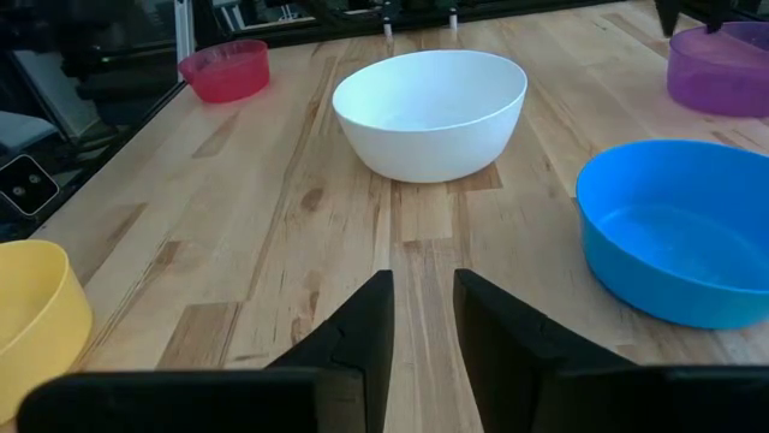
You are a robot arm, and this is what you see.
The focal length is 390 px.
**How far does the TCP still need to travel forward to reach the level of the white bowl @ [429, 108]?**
Looking down the gripper's axis, the fingertips are behind the white bowl @ [429, 108] by 316 millimetres.

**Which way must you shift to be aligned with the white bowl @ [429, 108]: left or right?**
Relative to the end effector, the white bowl @ [429, 108] falls on the right.

